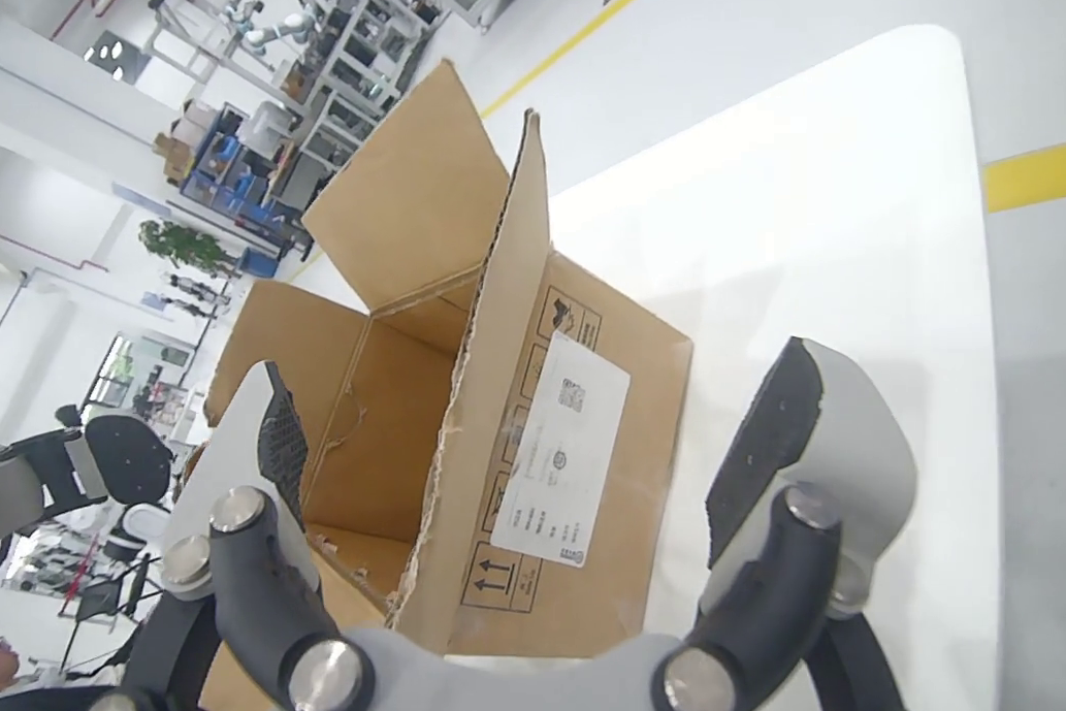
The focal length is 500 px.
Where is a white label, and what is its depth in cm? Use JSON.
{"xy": [558, 476], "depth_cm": 29.2}
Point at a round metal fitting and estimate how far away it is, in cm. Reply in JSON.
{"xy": [237, 506], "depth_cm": 7.2}
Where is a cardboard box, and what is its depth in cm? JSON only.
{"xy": [412, 396], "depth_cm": 59.6}
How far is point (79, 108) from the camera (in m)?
4.343
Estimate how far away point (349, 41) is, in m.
4.483
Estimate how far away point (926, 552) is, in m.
0.232
